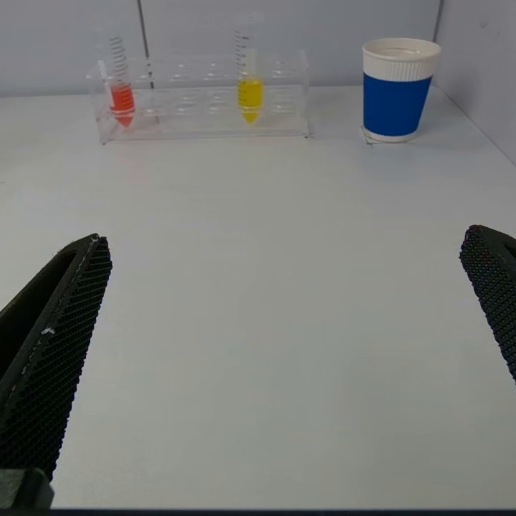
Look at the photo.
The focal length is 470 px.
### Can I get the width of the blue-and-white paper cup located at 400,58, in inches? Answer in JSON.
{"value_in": 2.5}

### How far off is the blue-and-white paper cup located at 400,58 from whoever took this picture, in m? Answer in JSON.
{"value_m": 0.443}

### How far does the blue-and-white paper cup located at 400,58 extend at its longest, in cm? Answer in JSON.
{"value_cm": 10.8}

